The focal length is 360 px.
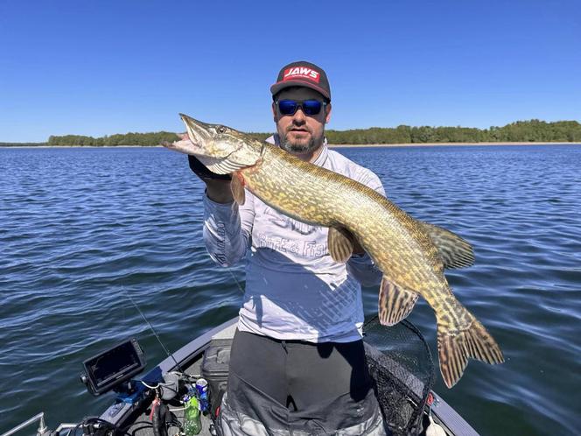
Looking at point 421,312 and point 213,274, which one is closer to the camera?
point 421,312

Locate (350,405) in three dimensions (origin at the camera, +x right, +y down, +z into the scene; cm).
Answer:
(40, 124, 241)

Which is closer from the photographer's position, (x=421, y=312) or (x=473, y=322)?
(x=473, y=322)

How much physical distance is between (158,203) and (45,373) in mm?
11620

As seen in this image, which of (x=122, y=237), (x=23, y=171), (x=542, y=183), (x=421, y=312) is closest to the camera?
(x=421, y=312)

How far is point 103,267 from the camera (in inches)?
323

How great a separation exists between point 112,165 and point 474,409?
137 feet

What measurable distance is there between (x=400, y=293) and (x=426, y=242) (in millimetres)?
364

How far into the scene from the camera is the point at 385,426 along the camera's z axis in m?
2.68

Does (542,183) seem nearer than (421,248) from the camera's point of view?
No

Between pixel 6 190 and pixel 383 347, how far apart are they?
2255cm

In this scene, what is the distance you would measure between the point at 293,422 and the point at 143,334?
4015 mm

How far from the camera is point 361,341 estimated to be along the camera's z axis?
2.57 meters

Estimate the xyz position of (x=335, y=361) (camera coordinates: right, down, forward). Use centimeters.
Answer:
(30, 95, 241)

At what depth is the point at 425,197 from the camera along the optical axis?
54.0ft

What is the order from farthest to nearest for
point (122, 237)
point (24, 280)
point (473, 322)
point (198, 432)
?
point (122, 237), point (24, 280), point (198, 432), point (473, 322)

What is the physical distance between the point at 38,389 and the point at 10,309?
8.68 feet

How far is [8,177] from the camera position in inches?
1022

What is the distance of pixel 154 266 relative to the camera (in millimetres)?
8227

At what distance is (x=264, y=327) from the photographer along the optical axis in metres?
2.43

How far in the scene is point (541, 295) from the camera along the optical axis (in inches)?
253

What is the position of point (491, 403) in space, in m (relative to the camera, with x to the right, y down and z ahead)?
(2.27, 2.09, 4.11)

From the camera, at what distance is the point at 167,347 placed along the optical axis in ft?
17.5
